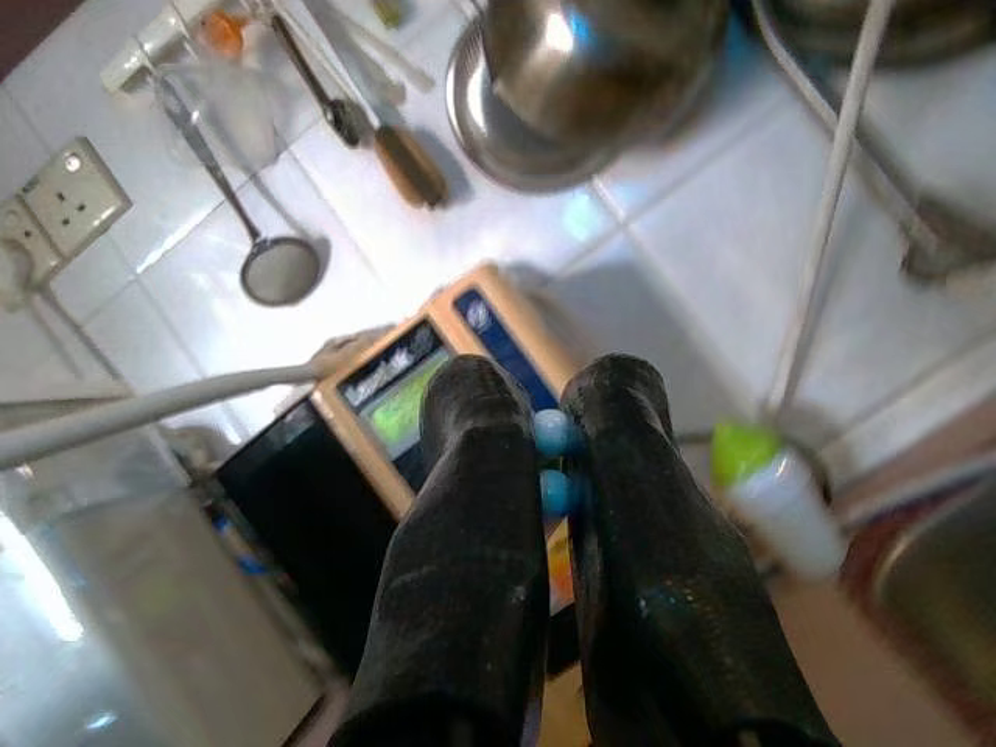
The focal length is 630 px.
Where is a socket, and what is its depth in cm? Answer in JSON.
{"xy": [73, 195], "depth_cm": 59.1}
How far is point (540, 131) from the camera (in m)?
0.486
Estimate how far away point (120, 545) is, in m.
0.277
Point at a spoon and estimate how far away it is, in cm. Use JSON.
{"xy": [282, 268], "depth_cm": 55.3}
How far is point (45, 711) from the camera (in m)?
0.252
